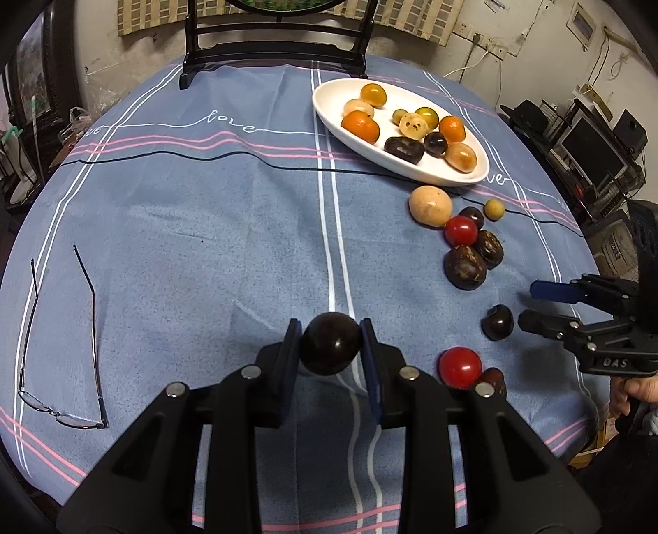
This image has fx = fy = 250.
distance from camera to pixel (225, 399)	6 centimetres
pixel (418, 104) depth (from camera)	36 centimetres
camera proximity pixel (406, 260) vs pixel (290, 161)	Pixel (406, 260)
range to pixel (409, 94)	36 centimetres
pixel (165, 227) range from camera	18 centimetres
